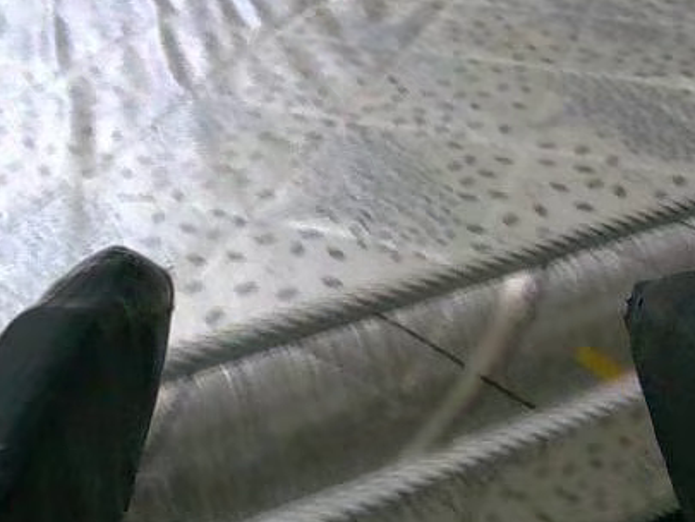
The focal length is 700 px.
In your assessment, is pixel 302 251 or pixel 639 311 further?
pixel 302 251

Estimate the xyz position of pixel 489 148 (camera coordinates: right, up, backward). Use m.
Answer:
(0.072, 0.057, -0.355)

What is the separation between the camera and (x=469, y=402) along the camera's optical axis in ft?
0.91

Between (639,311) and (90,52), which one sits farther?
(90,52)

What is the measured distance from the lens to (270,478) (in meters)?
0.26

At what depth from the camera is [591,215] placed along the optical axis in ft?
1.01

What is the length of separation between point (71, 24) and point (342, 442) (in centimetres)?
40.6

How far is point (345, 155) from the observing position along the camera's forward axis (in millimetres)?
355

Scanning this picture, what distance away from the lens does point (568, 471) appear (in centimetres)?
32.3

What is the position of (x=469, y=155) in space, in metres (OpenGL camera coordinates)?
(0.061, 0.052, -0.351)

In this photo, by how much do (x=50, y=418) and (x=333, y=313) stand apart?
0.658 ft

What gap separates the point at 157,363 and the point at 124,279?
0.053ft

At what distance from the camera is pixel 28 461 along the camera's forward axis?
0.196ft

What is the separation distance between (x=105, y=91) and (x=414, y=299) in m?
0.26

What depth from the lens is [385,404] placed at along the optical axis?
0.868 ft

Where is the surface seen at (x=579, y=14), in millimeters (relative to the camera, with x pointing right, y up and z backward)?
(166, 176, -502)

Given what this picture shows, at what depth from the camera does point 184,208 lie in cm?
32.1

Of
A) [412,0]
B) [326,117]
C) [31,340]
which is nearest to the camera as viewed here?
[31,340]

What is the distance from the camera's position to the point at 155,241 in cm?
30.2

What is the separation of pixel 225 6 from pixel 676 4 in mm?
336

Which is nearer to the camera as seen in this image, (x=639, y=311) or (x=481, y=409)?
(x=639, y=311)

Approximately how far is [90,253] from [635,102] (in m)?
0.30

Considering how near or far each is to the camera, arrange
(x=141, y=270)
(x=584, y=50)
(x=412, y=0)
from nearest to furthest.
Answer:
(x=141, y=270), (x=584, y=50), (x=412, y=0)
